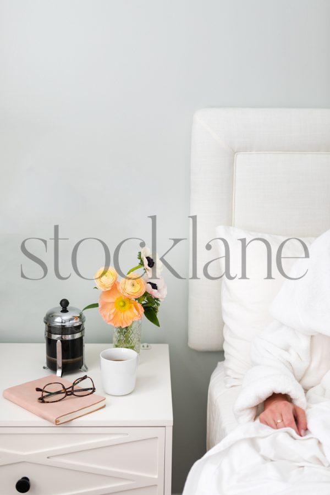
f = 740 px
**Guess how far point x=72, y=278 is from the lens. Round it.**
2.25 m

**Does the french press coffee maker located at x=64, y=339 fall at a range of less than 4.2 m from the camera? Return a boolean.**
true

